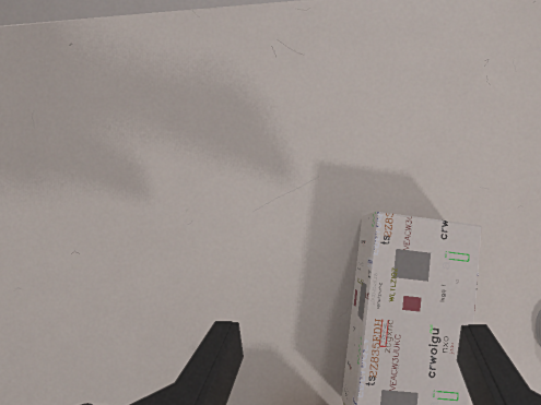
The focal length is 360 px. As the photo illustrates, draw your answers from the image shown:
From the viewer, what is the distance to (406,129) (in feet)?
0.559

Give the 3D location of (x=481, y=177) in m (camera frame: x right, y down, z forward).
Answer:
(0.107, -0.012, 0.165)

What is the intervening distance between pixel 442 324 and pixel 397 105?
0.105 metres

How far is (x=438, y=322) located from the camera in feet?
0.429

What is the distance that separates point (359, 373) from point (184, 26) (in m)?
0.175

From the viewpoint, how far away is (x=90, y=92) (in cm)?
18.4

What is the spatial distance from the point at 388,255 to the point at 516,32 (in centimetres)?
14.4

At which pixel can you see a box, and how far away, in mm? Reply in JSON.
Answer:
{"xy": [410, 326], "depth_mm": 132}

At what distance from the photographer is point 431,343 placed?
5.13 inches

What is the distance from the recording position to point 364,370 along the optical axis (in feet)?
0.432

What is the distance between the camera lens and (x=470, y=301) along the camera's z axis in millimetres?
131

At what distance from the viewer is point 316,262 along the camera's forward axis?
0.167m

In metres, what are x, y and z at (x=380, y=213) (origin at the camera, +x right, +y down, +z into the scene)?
(0.045, 0.005, 0.137)

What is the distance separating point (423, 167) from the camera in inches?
6.61

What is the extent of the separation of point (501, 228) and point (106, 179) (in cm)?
18.9
